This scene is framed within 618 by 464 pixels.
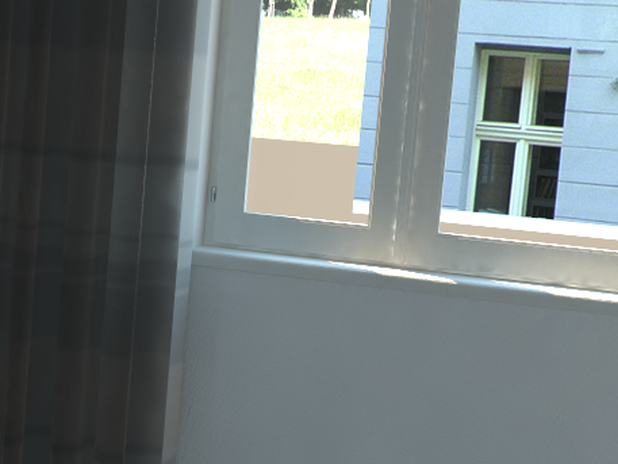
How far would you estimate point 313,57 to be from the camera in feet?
8.84

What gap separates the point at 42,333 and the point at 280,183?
0.65m

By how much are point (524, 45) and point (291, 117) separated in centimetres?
52

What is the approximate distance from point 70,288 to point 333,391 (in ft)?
2.02

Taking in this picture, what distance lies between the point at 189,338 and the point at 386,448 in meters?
0.49

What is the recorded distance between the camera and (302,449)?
2.66 metres

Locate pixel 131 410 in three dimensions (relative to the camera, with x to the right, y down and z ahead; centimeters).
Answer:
(-40, 40, 269)

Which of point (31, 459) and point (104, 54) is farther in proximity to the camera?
point (31, 459)

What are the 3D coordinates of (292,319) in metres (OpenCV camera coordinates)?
(-0.04, 0.19, 2.64)

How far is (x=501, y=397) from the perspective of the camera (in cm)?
257

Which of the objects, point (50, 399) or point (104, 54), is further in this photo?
point (50, 399)

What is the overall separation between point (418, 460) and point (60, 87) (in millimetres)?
1144

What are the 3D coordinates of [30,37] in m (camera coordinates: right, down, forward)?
(-0.61, -0.43, 2.58)

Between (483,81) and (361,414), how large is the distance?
0.76 metres

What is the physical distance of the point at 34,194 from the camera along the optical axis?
2613 mm

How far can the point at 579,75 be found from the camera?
8.47ft

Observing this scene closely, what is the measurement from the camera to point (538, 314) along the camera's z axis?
2536 mm

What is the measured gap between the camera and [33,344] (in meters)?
2.73

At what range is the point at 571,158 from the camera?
260 cm

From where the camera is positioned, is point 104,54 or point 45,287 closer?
point 104,54

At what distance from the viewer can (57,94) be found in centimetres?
269
